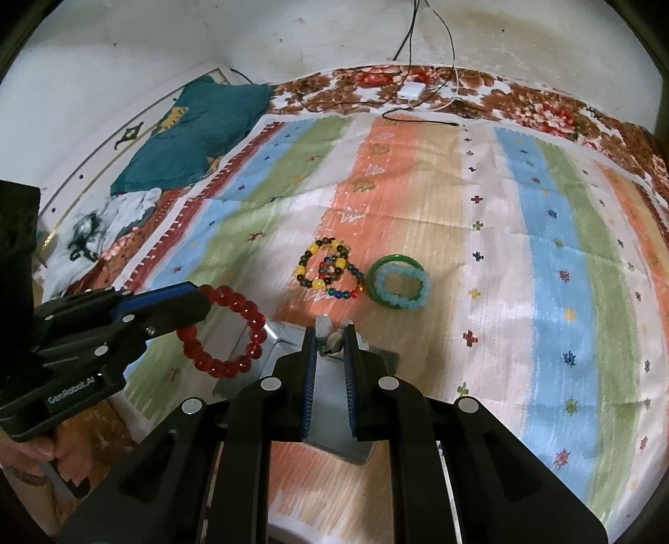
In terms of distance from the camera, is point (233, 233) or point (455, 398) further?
point (233, 233)

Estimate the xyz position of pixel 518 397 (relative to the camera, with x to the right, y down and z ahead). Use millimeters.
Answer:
(183, 122, 184)

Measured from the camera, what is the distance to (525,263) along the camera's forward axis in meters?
0.27

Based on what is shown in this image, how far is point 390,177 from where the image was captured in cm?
41.6

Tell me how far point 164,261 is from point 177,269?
0.05 metres

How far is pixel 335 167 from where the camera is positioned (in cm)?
47.2

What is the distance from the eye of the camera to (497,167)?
390mm

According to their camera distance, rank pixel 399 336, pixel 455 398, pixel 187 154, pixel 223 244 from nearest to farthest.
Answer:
pixel 455 398, pixel 399 336, pixel 223 244, pixel 187 154

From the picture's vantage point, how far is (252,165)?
558 mm

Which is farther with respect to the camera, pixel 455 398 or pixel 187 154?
pixel 187 154

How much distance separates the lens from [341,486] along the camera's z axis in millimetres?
173

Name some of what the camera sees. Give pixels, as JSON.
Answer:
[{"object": "small pale bracelet", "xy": [330, 341]}, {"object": "grey metal box", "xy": [335, 402]}]

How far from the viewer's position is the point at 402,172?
420mm

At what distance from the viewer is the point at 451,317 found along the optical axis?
0.843 feet

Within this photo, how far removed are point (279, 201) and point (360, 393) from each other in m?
0.39

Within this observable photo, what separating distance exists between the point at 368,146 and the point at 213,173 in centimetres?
40.3

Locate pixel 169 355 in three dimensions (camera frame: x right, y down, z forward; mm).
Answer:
(-223, 111, 287)

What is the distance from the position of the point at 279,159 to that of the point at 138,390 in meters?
0.54
